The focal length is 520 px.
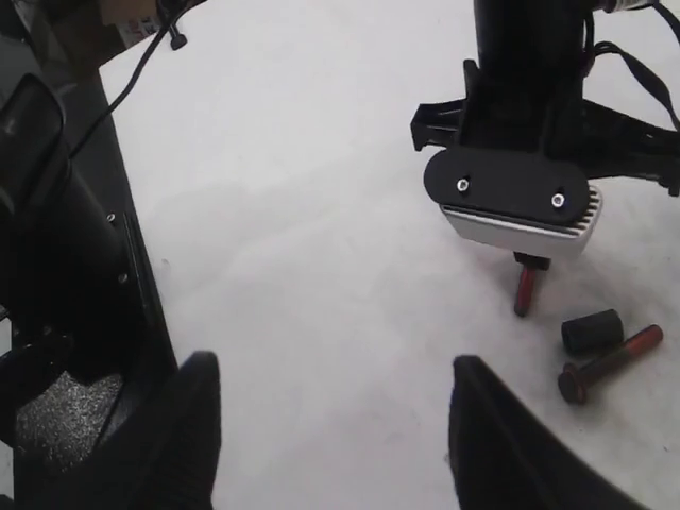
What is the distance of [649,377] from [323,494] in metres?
0.193

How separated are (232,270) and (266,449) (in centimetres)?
14.8

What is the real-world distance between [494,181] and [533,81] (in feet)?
0.210

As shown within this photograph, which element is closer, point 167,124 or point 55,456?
point 55,456

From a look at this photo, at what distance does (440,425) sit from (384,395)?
38 mm

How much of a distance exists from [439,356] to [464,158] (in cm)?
15.2

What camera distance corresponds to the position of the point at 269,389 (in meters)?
0.345

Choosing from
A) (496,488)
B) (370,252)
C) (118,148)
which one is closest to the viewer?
(496,488)

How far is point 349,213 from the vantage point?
42.5 centimetres

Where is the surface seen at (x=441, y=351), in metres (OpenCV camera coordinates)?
(0.055, 0.077, 0.331)

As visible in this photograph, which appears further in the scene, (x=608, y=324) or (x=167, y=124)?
(x=167, y=124)

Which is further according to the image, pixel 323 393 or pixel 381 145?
pixel 381 145

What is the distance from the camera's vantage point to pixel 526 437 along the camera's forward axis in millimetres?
89

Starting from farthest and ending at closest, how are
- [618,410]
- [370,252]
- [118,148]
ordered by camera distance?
1. [118,148]
2. [370,252]
3. [618,410]

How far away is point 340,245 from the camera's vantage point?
1.335ft

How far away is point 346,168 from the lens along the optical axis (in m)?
0.458

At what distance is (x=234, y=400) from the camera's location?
1.138 feet

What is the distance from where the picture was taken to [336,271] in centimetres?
39.2

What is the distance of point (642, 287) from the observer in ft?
1.078

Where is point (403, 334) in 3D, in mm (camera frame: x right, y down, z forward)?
(32, 69, 345)

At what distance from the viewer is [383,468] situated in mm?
296

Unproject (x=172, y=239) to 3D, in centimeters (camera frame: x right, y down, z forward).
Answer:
(-15.8, 0.9, 45.3)

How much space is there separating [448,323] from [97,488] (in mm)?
287
